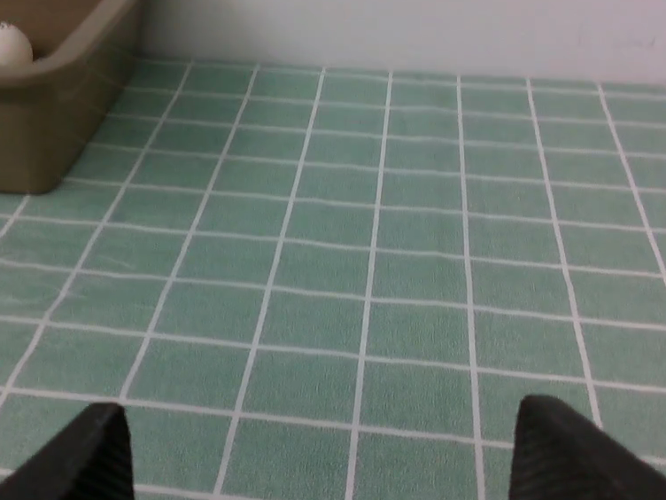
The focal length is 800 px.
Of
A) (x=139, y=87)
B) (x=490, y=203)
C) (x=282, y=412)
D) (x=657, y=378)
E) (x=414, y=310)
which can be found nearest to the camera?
(x=282, y=412)

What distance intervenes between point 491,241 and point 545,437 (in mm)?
326

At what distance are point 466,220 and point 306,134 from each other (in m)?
0.127

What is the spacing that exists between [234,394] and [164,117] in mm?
249

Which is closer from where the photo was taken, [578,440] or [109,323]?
[578,440]

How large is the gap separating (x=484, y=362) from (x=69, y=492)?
0.281m

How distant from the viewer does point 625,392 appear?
1.119 ft

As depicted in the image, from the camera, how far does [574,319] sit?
1.237 ft

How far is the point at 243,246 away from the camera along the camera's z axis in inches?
16.27

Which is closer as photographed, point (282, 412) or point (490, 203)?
point (282, 412)

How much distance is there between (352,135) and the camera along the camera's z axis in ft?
1.675

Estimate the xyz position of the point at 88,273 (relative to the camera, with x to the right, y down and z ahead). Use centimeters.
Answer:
(-12.0, 1.2, 38.9)

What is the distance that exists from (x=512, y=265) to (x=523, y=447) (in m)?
0.301

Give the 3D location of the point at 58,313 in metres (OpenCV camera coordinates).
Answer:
(-0.127, 0.029, 0.366)

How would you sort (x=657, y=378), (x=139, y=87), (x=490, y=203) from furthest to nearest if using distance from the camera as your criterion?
(x=139, y=87) > (x=490, y=203) > (x=657, y=378)

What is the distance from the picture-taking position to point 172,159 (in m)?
0.479

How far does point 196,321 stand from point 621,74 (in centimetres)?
37.3

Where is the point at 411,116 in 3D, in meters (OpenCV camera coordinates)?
(0.052, -0.088, 0.533)

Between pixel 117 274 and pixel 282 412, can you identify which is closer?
pixel 282 412

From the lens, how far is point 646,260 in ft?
1.366

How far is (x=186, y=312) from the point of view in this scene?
369mm

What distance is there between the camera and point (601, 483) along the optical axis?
0.298 ft

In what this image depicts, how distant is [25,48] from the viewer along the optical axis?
538 mm
